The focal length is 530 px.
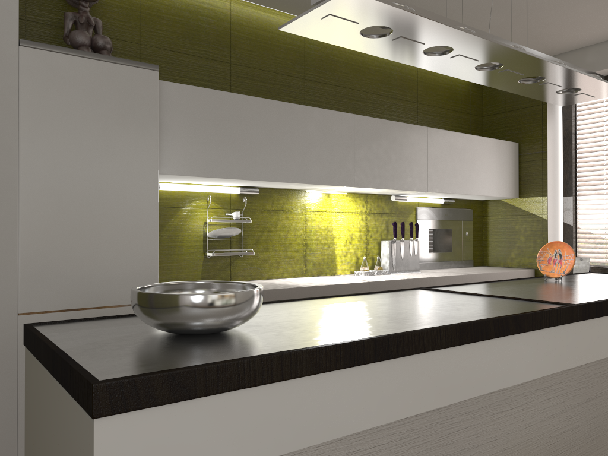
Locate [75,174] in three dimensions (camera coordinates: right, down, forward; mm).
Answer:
(-894, -210, 2063)

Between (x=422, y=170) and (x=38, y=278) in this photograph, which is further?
(x=422, y=170)

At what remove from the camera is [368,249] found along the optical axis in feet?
11.8

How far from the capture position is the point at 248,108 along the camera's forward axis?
8.78ft

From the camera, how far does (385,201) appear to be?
146 inches

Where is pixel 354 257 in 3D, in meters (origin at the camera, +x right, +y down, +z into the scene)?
(0.34, 0.20, 3.54)

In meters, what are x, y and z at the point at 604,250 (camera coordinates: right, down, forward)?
(2.17, 0.16, 3.80)

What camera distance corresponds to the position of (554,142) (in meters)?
3.99

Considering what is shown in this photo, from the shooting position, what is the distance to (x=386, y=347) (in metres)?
1.17

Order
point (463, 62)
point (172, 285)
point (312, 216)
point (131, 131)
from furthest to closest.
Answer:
point (312, 216) > point (131, 131) > point (463, 62) > point (172, 285)

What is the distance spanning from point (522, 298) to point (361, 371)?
94cm

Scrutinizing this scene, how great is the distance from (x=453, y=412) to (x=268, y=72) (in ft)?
7.34

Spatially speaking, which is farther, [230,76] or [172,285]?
[230,76]

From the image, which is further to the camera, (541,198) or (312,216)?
(541,198)

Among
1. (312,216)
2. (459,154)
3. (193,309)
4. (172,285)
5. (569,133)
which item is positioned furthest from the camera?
(569,133)

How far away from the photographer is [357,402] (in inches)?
44.2

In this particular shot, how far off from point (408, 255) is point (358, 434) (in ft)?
7.66

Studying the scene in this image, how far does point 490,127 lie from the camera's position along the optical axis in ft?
14.2

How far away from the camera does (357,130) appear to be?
10.2 feet

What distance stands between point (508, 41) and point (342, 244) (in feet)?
5.88

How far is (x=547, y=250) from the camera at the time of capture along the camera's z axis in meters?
2.59

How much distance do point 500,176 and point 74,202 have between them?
3058 mm

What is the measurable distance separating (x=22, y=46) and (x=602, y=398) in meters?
2.69
